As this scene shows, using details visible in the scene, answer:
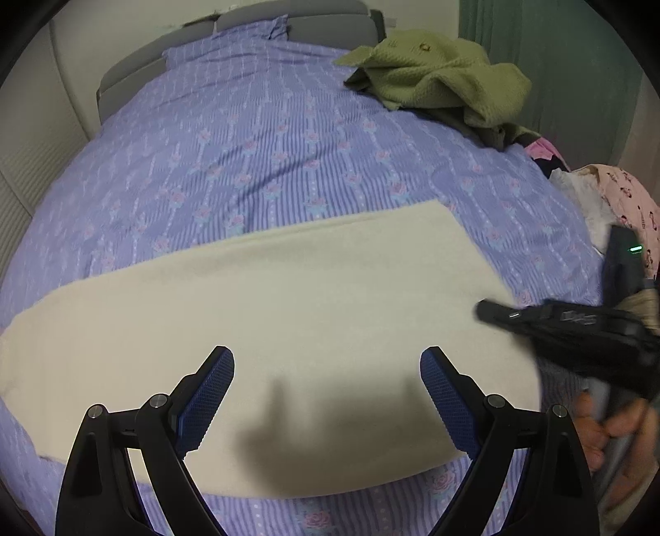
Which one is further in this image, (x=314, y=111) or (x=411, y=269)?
(x=314, y=111)

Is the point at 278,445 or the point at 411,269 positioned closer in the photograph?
the point at 278,445

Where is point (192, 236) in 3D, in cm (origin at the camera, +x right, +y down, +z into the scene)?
(-15.9, -5.3, 26.7)

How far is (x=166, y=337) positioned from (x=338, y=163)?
0.967 ft

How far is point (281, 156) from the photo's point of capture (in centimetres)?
33.3

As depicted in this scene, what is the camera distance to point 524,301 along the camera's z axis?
204 millimetres

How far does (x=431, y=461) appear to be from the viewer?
143mm

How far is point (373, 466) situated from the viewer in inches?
5.80

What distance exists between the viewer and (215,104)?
0.506 meters

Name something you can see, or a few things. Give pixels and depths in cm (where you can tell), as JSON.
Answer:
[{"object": "cream pants", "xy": [288, 305], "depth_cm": 21.6}, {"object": "grey headboard", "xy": [297, 16]}, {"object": "purple floral bedsheet", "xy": [247, 144], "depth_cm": 36.1}, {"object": "crumpled olive-green garment", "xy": [437, 74]}]

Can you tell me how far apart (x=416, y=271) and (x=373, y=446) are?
155mm

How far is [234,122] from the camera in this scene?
16.22 inches

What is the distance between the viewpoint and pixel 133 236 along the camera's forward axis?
277 mm

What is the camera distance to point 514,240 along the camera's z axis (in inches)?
9.56

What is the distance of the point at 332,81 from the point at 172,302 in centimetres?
72.2

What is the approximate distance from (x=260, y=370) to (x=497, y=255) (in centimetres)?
26.5

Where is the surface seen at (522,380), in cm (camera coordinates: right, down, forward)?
(17.2, 8.7, 16.0)
